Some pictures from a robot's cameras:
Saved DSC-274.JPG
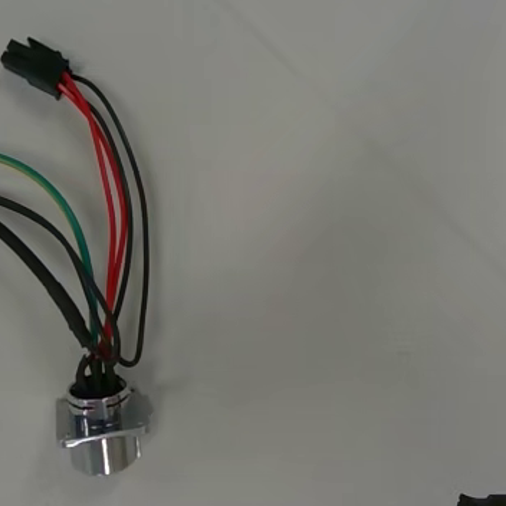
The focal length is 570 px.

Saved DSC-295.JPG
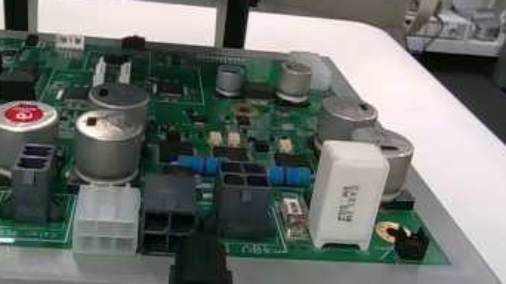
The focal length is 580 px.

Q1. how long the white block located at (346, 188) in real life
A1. About 2.5 cm.

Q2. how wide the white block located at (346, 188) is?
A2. It measures about 1.5 cm.

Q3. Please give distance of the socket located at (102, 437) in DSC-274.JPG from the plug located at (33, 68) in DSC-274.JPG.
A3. Somewhere around 14.3 cm.

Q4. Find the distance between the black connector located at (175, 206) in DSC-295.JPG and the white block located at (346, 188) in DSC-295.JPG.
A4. Best guess: 3.9 cm.

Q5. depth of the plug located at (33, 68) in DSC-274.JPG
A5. I'd say 22.0 cm.

